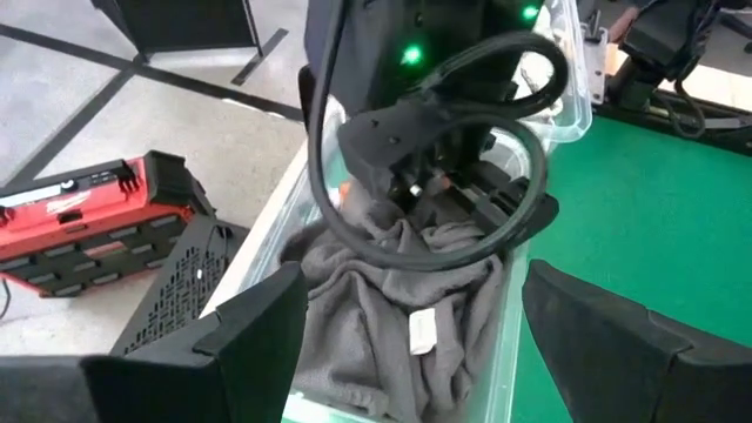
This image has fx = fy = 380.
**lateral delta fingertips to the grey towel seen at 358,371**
About 0.024 meters to the left, I think.

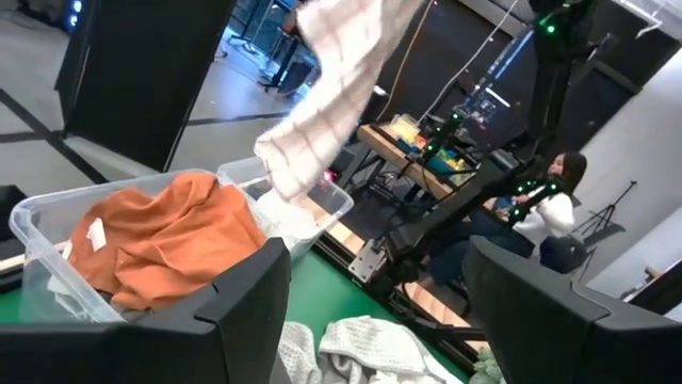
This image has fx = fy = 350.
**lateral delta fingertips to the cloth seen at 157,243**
About 0.224 meters to the left, I think.

